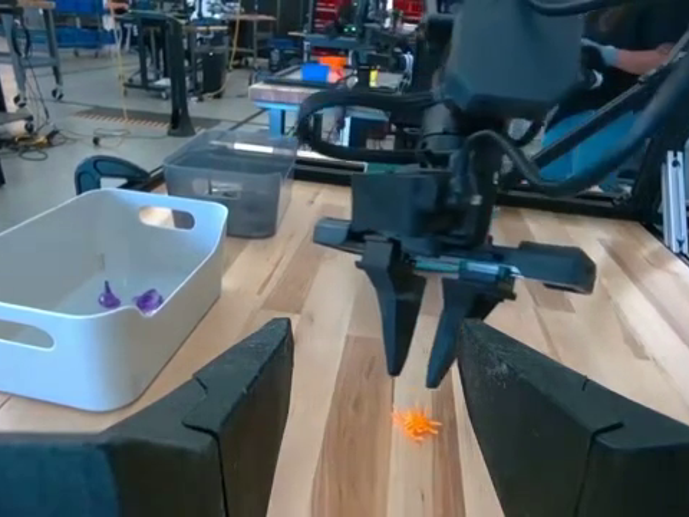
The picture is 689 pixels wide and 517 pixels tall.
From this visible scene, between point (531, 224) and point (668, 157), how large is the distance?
0.711ft

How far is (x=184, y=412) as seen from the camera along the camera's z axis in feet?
0.20

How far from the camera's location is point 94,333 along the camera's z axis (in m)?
0.27

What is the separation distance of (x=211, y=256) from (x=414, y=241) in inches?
7.45

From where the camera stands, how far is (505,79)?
0.722ft

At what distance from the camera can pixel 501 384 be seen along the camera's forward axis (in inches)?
3.28

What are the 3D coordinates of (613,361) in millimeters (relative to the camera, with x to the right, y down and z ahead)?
(232, 89, 401)

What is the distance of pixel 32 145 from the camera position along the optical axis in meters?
3.74

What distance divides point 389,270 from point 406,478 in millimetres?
128

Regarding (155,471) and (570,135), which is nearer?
(155,471)

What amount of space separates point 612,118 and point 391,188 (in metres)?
0.56

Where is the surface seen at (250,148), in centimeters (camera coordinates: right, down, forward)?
(-13.4, -15.6, 66.2)

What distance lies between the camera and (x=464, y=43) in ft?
0.72

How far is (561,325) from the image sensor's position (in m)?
0.45

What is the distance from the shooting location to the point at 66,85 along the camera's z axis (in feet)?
17.47

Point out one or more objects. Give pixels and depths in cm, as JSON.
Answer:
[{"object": "spider", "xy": [416, 422], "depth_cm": 32.0}]

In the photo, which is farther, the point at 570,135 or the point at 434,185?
the point at 570,135

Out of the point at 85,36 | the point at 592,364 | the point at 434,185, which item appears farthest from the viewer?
the point at 85,36
